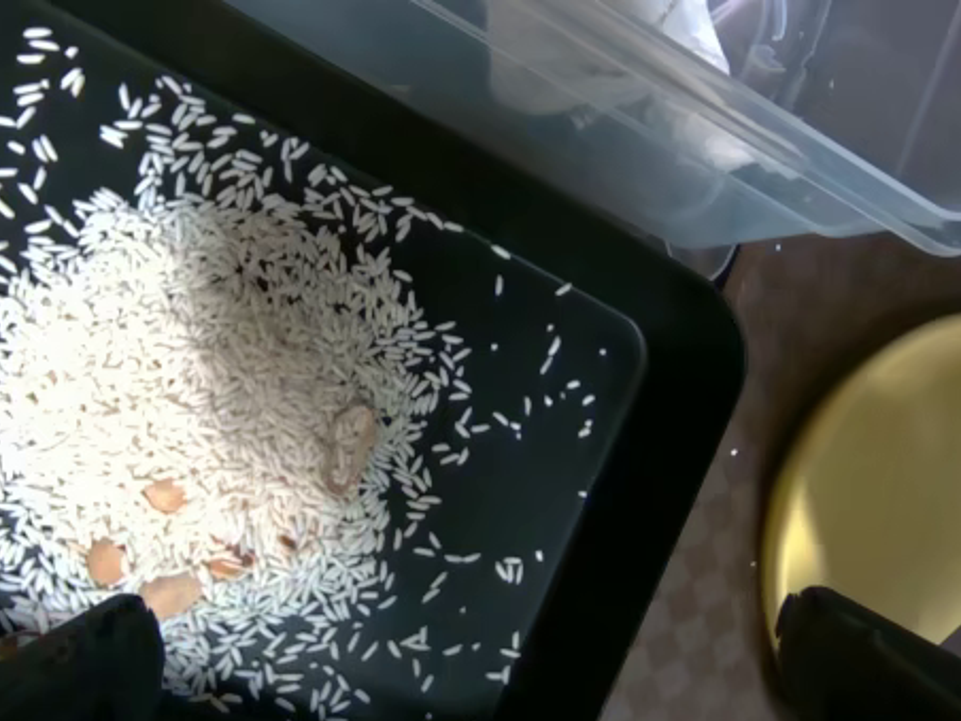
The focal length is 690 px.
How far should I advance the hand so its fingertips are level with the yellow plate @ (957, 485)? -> Around 16.0 cm forward.
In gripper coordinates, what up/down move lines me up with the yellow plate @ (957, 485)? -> It's 8.6 cm down in the gripper's frame.
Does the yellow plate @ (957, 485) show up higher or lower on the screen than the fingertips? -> In the photo, the yellow plate @ (957, 485) appears higher than the fingertips.
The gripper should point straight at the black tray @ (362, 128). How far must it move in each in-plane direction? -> About 2.8 cm left and 5.2 cm up.
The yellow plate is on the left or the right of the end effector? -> Right, that's it.
